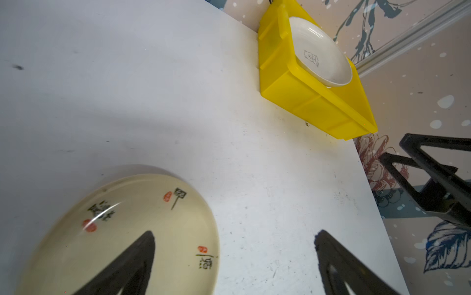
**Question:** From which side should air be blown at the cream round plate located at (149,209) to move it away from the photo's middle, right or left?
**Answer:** right

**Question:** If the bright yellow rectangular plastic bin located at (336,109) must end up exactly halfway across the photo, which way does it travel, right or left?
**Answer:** left

